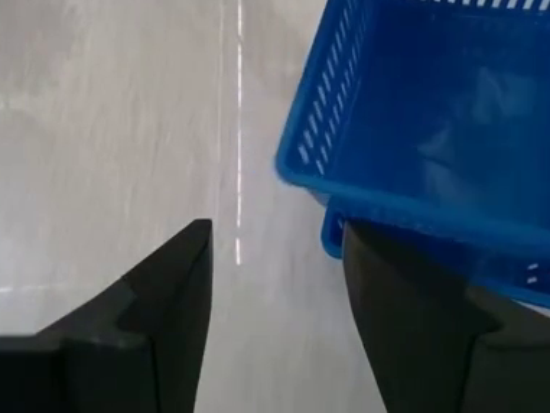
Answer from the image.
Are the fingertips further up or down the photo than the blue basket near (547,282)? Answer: up
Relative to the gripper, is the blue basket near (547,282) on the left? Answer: no
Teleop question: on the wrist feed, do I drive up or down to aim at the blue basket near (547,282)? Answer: down
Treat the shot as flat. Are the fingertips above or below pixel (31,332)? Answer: above
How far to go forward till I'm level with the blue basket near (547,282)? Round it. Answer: 9 cm
